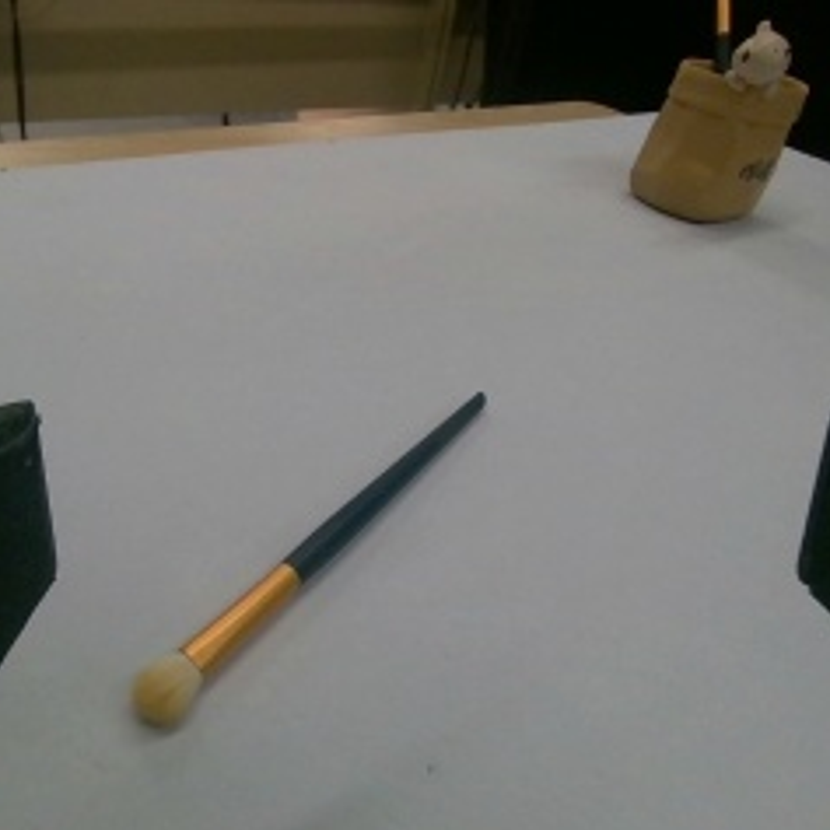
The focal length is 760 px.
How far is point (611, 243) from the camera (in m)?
0.404
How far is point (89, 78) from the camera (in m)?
1.484
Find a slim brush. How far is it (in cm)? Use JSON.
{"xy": [169, 684], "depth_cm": 15.4}
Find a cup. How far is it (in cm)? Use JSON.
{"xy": [719, 131], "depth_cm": 42.1}
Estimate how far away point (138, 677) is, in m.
0.158
